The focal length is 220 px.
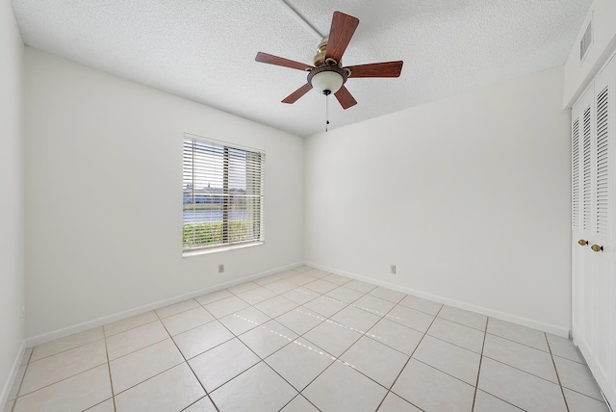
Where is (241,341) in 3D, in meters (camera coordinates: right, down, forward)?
(-0.62, 1.26, 2.07)

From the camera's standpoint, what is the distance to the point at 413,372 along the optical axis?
1699mm

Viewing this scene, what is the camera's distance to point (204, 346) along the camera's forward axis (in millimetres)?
2000

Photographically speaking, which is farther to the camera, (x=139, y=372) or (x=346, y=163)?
(x=346, y=163)

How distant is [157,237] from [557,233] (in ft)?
14.2

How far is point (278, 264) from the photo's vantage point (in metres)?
4.14

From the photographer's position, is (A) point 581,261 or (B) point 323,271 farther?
(B) point 323,271

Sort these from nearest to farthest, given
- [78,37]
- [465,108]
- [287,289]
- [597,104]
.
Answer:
1. [597,104]
2. [78,37]
3. [465,108]
4. [287,289]

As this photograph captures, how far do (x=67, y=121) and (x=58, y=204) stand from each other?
794 millimetres

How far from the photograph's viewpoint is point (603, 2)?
53.9 inches

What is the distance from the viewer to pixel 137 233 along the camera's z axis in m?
2.54

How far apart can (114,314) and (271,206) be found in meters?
2.45

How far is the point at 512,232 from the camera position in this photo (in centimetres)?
241

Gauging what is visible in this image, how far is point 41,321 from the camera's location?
2.01 m

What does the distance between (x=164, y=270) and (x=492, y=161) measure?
4.08 m

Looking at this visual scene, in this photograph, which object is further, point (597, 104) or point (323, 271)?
point (323, 271)

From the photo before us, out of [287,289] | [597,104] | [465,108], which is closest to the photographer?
[597,104]

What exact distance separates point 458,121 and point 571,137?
38.4 inches

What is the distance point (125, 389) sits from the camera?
1532 mm

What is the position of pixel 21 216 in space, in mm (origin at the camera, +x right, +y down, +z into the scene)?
(-2392, 84, 1859)

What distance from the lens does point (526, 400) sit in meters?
1.45

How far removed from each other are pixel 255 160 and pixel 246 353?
113 inches

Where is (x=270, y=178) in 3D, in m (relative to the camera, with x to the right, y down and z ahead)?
(-0.66, -0.49, 3.99)
